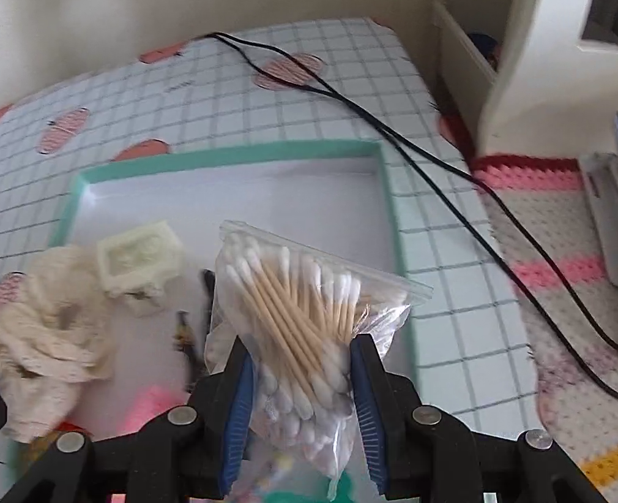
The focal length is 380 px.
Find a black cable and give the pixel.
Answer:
(418, 149)

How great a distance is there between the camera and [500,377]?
0.187 metres

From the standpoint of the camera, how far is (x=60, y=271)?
0.186 meters

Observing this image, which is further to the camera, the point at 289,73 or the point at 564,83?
the point at 289,73

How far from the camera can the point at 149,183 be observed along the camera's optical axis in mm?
266

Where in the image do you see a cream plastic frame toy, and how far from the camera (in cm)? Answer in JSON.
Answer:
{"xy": [140, 257], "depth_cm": 21.1}

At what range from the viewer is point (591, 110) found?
0.725ft

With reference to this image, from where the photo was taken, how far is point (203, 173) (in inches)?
10.36

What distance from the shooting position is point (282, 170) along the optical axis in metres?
0.262

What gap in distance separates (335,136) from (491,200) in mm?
131

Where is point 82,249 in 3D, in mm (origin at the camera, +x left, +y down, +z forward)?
(139, -1, 203)

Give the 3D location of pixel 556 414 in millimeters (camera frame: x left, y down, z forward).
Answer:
(-147, 96, 172)

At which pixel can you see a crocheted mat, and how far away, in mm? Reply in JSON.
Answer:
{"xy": [554, 216], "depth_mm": 242}

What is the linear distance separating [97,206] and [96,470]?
25.7 centimetres

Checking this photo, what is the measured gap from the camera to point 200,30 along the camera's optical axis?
43.9 cm

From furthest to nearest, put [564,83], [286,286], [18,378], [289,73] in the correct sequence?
[289,73] > [564,83] > [18,378] > [286,286]

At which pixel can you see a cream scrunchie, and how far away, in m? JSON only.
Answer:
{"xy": [54, 340], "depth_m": 0.170}

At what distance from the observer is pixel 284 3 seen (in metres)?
0.421

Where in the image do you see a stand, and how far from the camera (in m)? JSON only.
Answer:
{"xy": [609, 222], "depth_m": 0.226}

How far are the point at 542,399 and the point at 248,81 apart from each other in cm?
36.0

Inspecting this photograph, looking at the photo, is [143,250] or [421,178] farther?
[421,178]

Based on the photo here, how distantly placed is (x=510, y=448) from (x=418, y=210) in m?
0.197

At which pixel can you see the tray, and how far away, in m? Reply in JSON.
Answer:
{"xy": [232, 160], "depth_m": 0.257}
